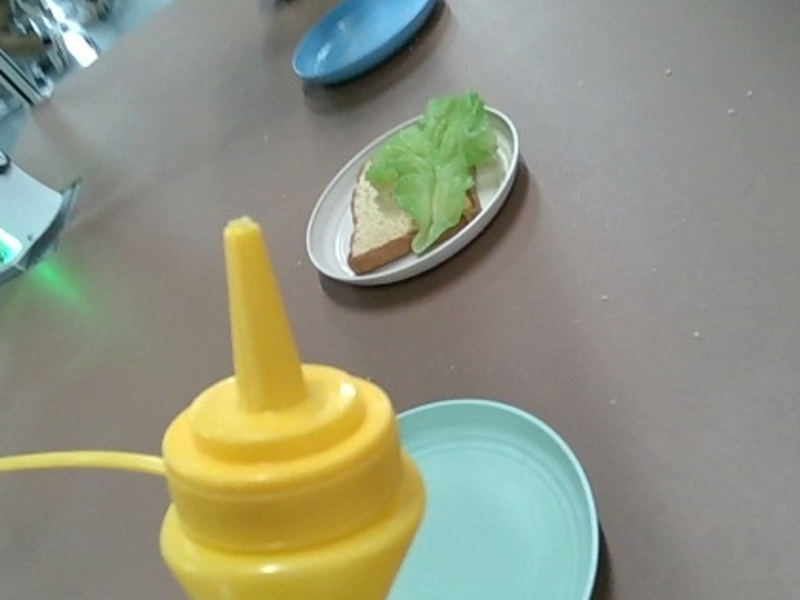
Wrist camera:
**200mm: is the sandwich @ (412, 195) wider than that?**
no

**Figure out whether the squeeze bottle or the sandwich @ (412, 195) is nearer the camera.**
the squeeze bottle

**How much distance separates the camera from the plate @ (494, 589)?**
387mm

